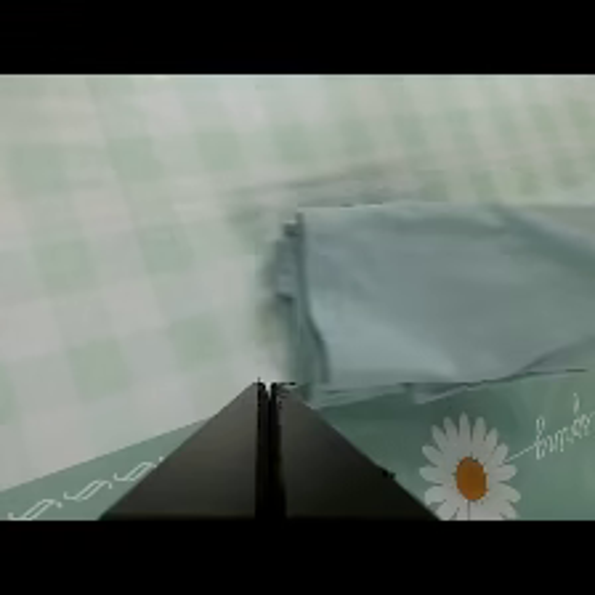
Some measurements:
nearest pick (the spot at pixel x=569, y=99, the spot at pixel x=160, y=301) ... the spot at pixel x=160, y=301
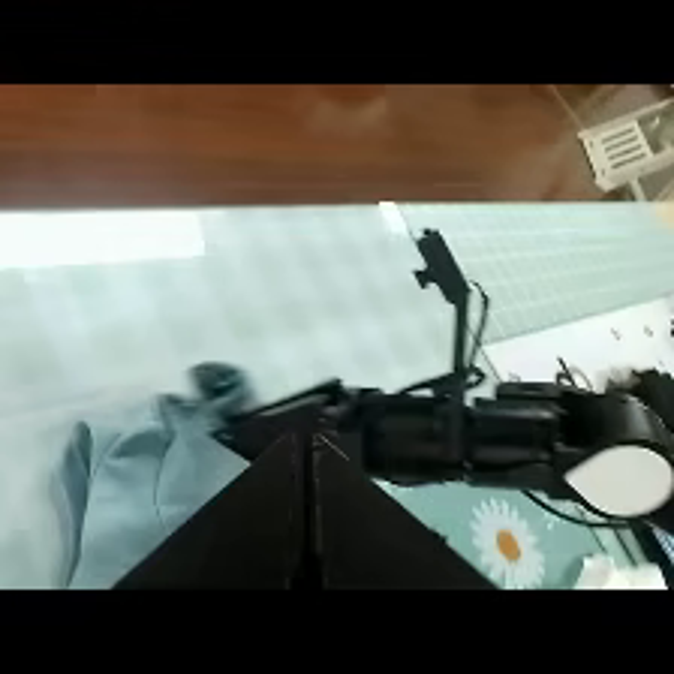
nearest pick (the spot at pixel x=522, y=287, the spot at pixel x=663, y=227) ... the spot at pixel x=522, y=287
